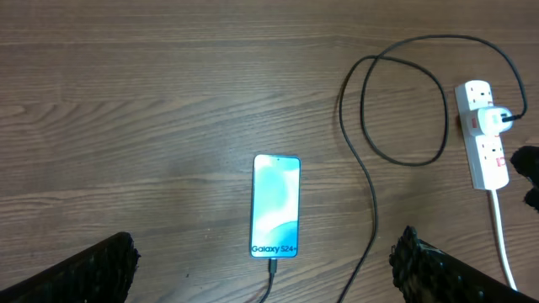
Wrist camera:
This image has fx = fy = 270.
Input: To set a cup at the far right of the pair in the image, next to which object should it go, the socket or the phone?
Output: The socket.
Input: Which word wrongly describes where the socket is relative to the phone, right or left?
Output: Left.
